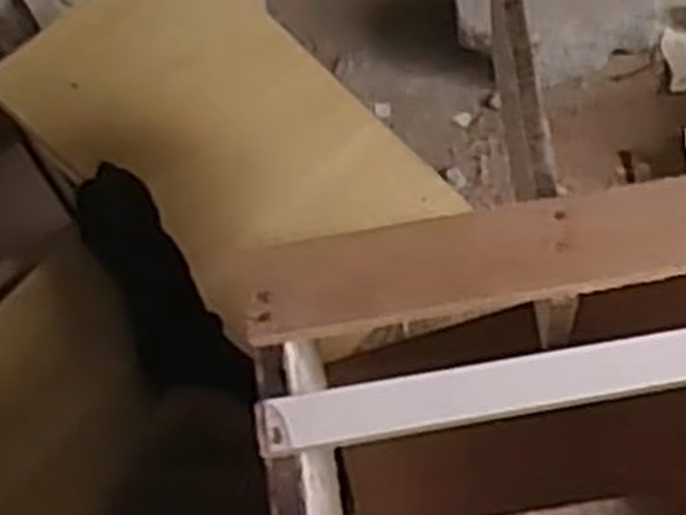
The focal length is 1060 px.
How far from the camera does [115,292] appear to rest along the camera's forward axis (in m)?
0.89

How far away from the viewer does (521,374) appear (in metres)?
0.59

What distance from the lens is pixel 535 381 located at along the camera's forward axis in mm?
593

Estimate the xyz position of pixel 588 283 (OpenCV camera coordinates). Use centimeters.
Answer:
(13.6, 1.4, 57.7)

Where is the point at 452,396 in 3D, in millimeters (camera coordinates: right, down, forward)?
(62, 77, 592)

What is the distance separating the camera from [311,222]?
0.98 metres

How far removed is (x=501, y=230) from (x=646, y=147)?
0.48 m

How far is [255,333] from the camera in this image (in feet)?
1.95

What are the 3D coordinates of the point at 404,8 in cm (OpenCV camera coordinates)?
(6.6, -26.6, 113.0)

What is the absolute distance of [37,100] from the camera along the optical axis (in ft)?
3.10

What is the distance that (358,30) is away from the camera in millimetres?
1122

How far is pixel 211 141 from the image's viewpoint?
3.204 ft

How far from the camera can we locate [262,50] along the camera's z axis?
3.246 feet

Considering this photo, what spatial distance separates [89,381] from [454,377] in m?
0.40
